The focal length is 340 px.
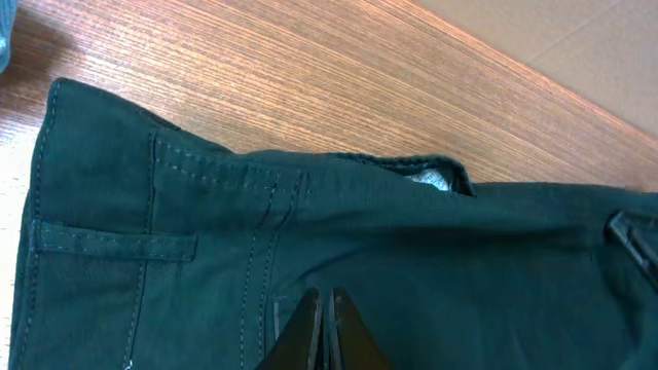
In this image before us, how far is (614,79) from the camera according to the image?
0.33 m

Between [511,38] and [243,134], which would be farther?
[511,38]

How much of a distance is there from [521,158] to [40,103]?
329 millimetres

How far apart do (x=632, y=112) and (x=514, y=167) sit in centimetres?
20.8

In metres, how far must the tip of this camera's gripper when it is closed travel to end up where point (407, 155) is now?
0.16

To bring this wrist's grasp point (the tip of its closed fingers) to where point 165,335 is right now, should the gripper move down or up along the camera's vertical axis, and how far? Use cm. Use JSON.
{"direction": "down", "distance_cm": 3.1}

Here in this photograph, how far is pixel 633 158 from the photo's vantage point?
0.35 metres

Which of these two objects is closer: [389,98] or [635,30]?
[389,98]

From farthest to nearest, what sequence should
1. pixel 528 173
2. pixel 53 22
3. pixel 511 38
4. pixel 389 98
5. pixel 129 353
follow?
pixel 511 38, pixel 528 173, pixel 389 98, pixel 53 22, pixel 129 353

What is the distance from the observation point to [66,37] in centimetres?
17.7

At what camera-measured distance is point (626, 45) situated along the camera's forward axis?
0.972 feet

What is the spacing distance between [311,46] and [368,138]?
7.9cm

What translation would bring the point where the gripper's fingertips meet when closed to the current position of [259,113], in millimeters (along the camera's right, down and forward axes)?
(-42, -78, 109)

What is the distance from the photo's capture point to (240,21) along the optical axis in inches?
8.78

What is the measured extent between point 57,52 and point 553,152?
1.226 ft

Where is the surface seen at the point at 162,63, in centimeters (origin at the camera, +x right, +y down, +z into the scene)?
(-9.7, -7.1, 19.2)

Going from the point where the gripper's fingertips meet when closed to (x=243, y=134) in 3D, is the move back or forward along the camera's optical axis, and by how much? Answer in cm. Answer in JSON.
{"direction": "forward", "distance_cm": 10.1}

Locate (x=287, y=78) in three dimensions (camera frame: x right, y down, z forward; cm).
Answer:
(-2.8, -7.1, 22.1)

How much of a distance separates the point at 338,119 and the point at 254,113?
0.185ft

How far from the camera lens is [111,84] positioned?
177mm

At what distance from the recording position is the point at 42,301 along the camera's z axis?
124 millimetres

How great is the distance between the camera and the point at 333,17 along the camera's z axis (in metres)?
0.26

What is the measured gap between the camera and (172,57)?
7.70 inches

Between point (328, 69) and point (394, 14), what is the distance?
98 mm

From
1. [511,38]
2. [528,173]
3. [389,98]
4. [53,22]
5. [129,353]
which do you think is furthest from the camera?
[511,38]

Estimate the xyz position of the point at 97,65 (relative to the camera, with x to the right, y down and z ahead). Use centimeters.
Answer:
(-12.5, -6.5, 17.8)

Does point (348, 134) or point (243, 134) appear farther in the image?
point (348, 134)
